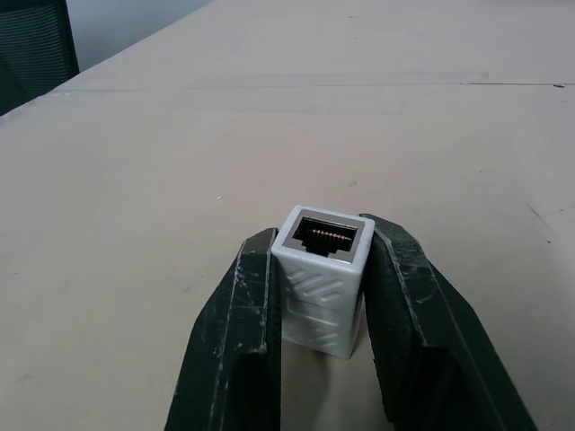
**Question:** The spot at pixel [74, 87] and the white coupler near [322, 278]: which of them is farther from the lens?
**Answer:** the spot at pixel [74, 87]

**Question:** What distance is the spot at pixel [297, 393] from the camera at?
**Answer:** 8.7 cm

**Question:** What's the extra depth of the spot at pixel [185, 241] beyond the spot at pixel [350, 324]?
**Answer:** 4.1 cm

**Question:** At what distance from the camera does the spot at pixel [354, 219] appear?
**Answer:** 8.8 cm

